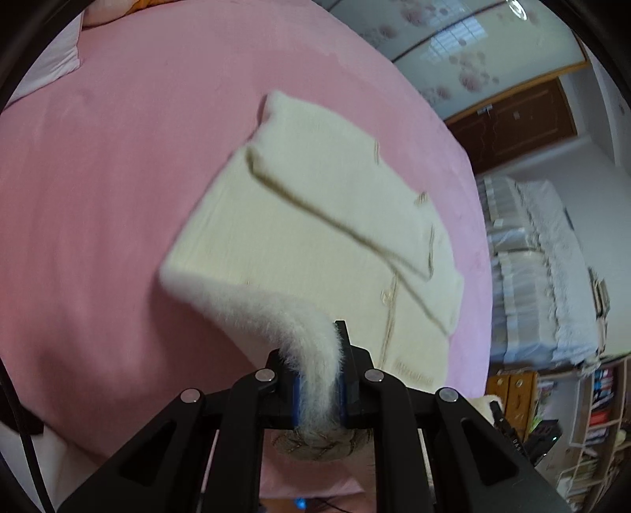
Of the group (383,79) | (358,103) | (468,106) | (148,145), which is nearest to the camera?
(148,145)

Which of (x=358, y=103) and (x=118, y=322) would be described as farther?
(x=358, y=103)

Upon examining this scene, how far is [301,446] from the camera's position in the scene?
7.1cm

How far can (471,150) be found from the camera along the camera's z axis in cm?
230.3

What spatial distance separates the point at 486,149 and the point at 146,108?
3338 millimetres

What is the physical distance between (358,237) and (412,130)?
2.059 ft

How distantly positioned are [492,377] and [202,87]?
1.755 m

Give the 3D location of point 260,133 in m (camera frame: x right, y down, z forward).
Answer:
(-0.069, -0.173, 0.274)

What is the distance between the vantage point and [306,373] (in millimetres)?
74

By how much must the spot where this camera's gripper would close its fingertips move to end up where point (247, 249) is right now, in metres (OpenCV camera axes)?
(-0.068, -0.053, 0.110)

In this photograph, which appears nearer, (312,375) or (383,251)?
(312,375)

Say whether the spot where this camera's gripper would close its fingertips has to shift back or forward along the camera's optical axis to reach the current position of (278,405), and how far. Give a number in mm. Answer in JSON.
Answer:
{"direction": "back", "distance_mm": 67}

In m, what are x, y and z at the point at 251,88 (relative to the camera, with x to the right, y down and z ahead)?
(-0.100, -0.288, 0.302)

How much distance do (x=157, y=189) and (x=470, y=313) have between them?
0.780 m

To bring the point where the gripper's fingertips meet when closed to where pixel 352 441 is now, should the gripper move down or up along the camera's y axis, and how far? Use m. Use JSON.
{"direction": "down", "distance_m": 0.025}

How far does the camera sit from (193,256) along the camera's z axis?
20.2 centimetres

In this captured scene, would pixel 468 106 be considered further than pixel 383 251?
Yes

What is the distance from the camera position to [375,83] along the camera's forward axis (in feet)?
2.160

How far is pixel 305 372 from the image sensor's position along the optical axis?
0.075 m

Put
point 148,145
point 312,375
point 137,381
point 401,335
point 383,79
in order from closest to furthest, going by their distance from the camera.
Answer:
point 312,375, point 137,381, point 148,145, point 401,335, point 383,79

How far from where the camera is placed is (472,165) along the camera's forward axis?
246.8 centimetres

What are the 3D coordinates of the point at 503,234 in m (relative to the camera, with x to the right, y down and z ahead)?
(1.350, -0.237, 1.327)

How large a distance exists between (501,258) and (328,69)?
1480 millimetres

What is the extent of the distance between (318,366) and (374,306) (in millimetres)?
279

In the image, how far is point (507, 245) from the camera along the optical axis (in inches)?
50.37

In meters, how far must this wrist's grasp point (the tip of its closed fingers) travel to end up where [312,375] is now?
0.057

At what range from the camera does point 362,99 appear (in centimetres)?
53.4
